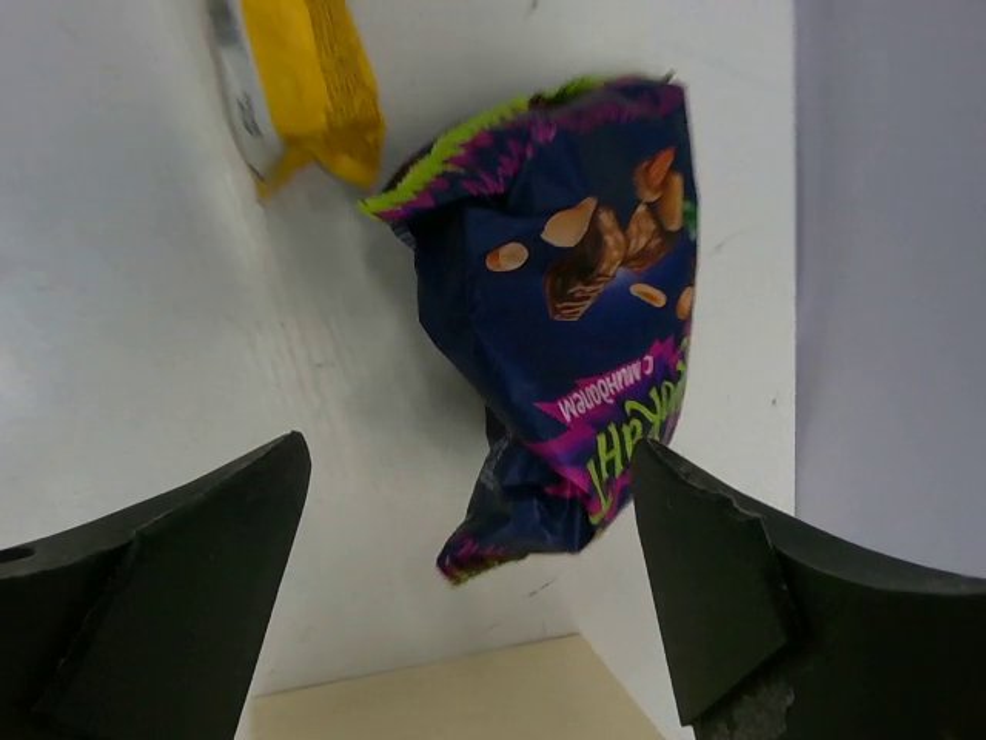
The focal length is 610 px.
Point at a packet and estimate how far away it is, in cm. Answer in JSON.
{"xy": [296, 73], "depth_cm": 20.5}
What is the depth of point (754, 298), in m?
0.386
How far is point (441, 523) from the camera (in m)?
0.327
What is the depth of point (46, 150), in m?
0.205
